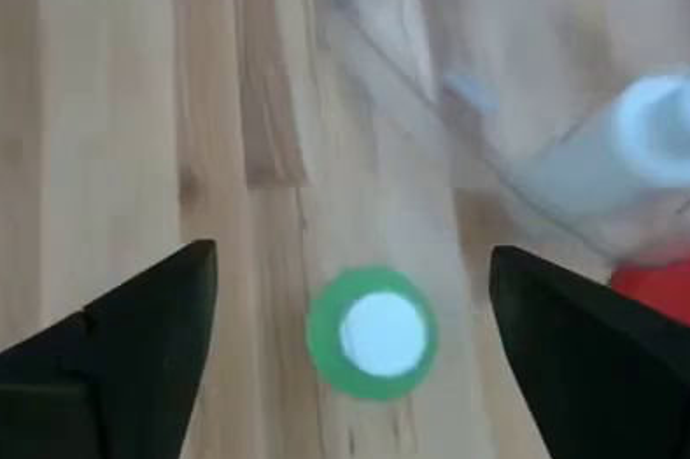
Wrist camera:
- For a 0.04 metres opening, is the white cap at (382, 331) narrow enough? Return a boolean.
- True
